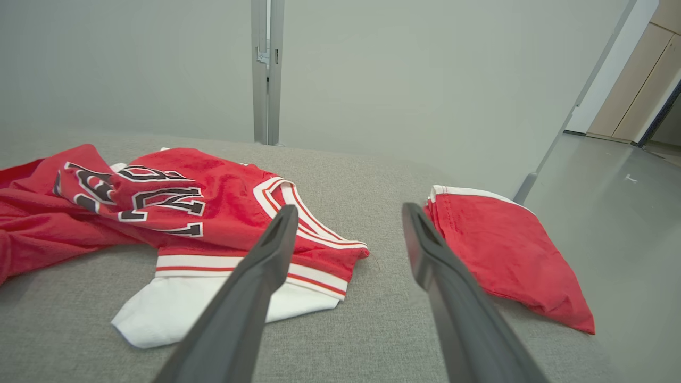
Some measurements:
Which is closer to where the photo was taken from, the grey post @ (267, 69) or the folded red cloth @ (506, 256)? the folded red cloth
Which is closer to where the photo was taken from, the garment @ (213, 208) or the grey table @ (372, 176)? the garment
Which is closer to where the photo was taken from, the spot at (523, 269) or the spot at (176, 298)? the spot at (176, 298)
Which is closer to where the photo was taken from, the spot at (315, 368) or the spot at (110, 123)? the spot at (315, 368)
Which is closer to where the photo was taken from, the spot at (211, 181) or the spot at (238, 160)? the spot at (211, 181)
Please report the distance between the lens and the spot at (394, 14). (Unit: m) about 0.672 m
